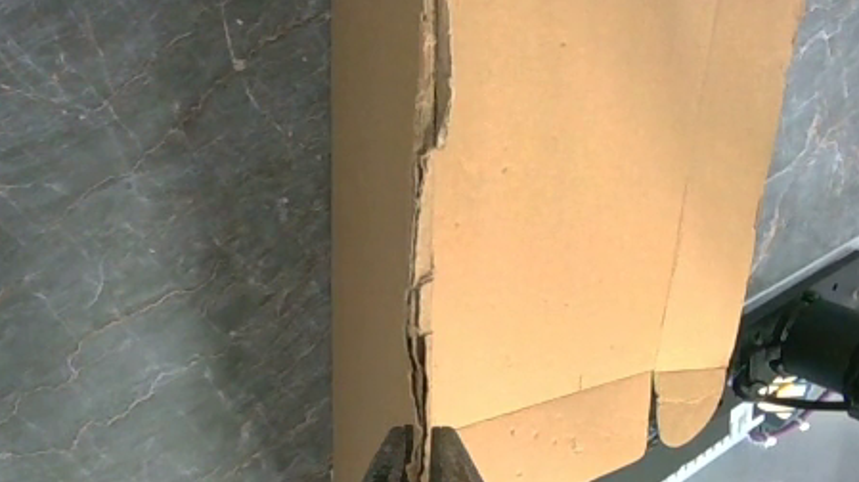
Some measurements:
(1) Compared with the jaws, is the cardboard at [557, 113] on the left or the right?
Solution: right
(2) Robot, how far forward along the gripper's pointing direction is the cardboard from your fingertips? In centimeters, please.
Solution: 24.8 centimetres
